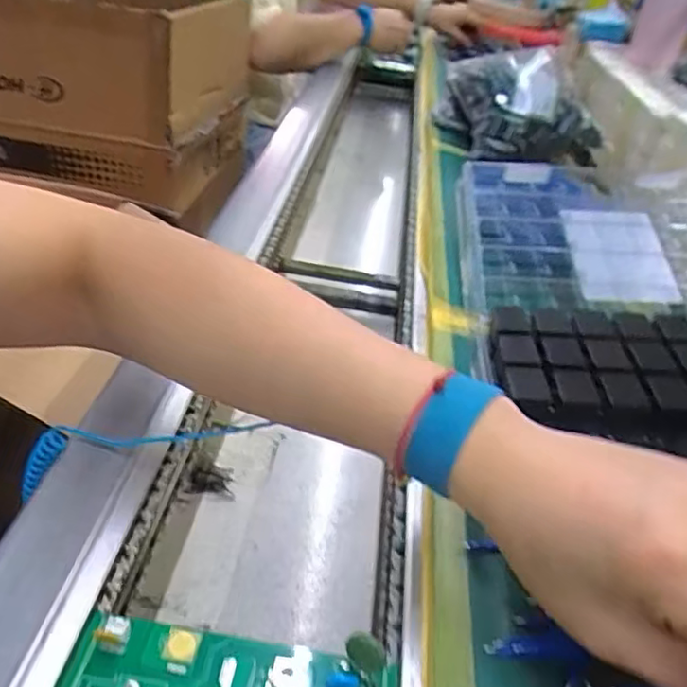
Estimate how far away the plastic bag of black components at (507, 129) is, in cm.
77.1
